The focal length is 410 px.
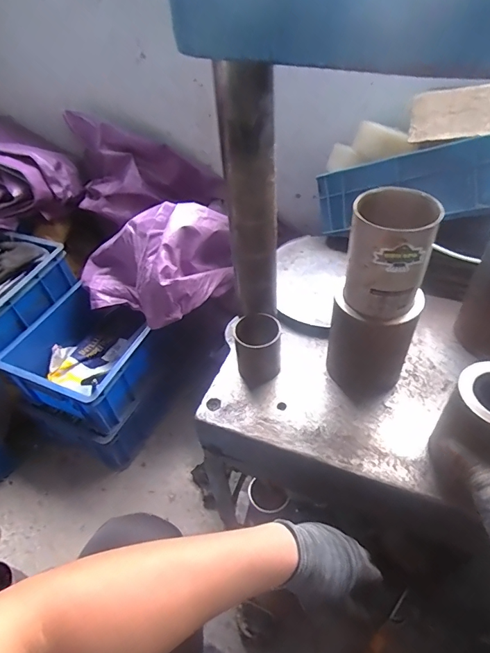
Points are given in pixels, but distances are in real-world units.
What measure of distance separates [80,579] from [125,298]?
0.713 metres

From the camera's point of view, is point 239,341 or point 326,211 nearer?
point 239,341

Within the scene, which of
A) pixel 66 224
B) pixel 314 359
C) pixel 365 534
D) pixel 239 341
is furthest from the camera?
pixel 66 224

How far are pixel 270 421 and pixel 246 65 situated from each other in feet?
1.422

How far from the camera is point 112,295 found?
991mm

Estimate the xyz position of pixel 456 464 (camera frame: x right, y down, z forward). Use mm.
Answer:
(219, 143, 423)

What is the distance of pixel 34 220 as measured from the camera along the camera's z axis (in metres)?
1.146

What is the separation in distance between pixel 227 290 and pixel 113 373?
12.35 inches

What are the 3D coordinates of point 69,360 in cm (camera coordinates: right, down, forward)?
(-44.8, 8.6, 104.5)

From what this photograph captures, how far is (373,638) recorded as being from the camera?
0.733 meters

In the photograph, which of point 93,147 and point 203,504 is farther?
point 93,147

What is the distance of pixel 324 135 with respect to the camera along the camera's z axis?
971 mm

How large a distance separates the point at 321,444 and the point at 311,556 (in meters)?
0.151

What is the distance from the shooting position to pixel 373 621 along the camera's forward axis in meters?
0.744

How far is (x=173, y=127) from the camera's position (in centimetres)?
110.1

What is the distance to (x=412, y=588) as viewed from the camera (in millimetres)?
731

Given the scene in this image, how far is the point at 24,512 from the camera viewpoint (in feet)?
3.183

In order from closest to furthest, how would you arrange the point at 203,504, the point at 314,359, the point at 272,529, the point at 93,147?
the point at 272,529 → the point at 314,359 → the point at 203,504 → the point at 93,147

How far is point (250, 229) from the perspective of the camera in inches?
20.68

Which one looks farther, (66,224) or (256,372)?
(66,224)

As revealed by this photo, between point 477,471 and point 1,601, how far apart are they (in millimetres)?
451

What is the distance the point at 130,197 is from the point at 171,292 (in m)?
0.475

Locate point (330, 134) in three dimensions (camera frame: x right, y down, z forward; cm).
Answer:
(20.4, -45.6, 97.1)
